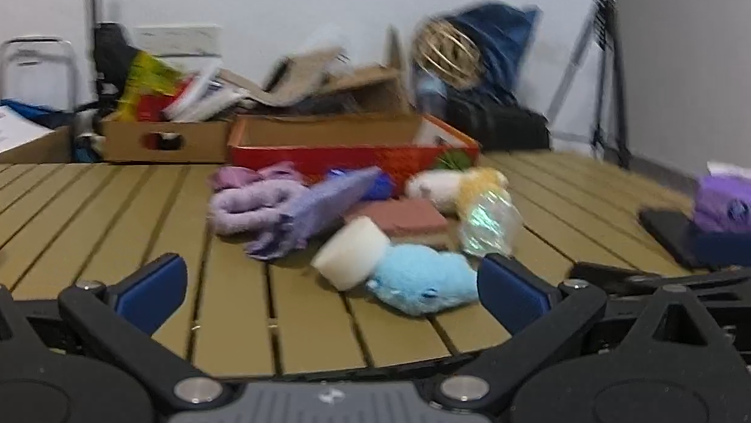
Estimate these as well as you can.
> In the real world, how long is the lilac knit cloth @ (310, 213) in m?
Approximately 0.144 m.
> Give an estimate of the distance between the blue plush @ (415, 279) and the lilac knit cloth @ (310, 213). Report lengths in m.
It's about 0.114 m.
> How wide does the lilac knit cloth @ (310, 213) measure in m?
I'd say 0.039 m.
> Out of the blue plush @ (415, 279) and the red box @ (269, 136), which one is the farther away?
It would be the red box.
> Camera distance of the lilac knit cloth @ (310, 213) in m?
0.394 m.
